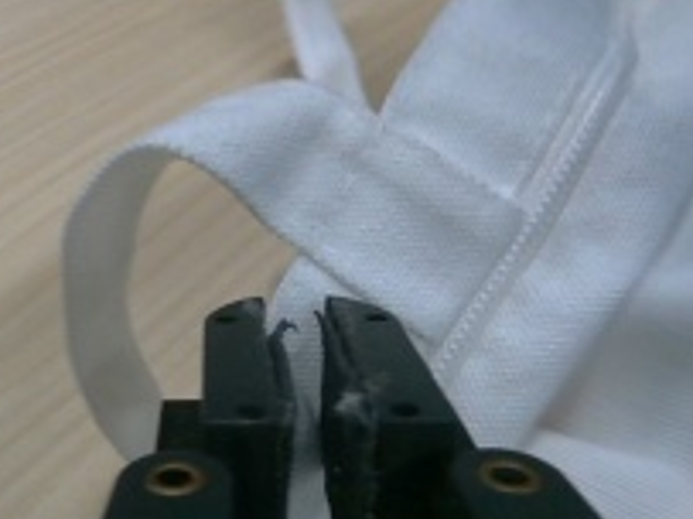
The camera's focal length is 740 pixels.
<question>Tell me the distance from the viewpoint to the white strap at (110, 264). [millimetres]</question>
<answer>156 millimetres</answer>
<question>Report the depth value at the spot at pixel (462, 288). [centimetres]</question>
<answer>14.9 centimetres</answer>
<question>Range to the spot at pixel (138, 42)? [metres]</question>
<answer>0.296 metres</answer>
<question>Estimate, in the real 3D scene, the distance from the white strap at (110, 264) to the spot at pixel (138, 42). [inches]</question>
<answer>6.7 inches</answer>
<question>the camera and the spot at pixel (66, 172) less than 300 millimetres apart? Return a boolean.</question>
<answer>true</answer>
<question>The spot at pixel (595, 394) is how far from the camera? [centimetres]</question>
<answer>16.1 centimetres</answer>
